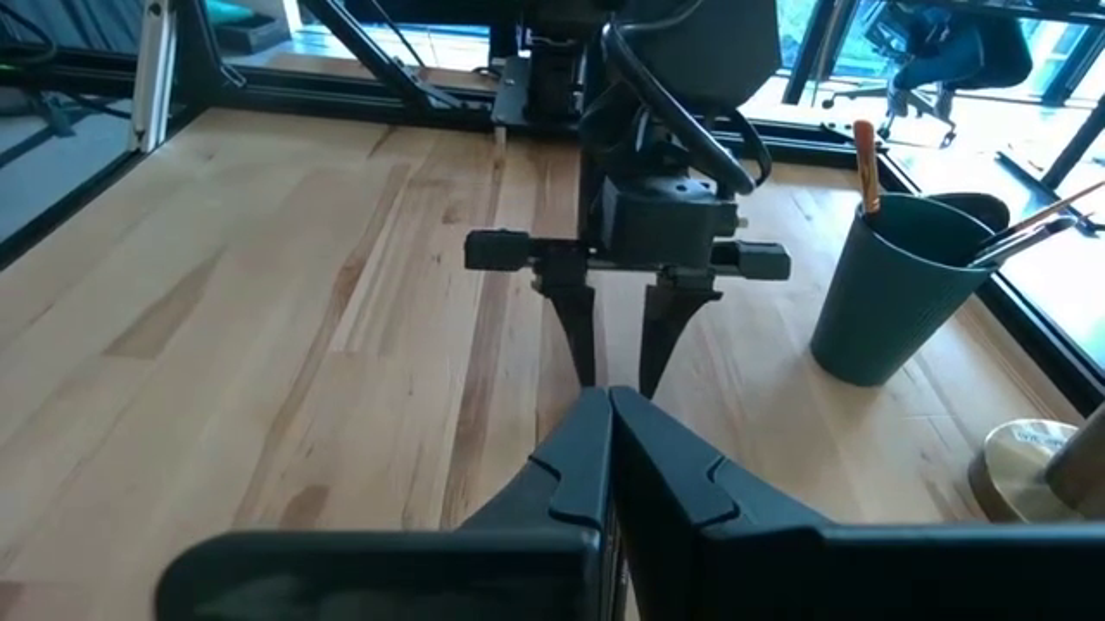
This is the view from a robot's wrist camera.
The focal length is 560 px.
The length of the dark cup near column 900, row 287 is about 12.2cm.
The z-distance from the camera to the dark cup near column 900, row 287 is 31.0cm.
